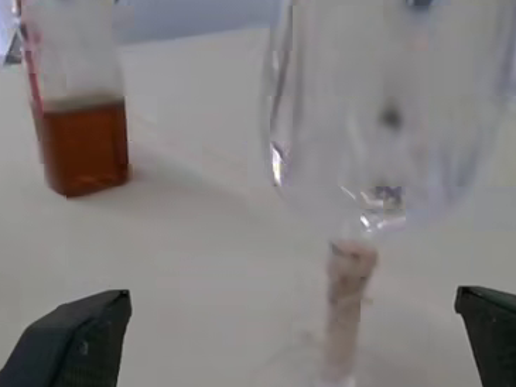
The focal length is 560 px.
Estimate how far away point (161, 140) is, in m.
0.490
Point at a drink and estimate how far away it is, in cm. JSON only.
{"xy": [82, 137], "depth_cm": 37.9}
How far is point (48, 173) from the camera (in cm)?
39.3
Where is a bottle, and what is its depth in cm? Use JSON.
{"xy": [64, 7], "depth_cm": 34.1}
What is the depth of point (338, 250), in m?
0.180
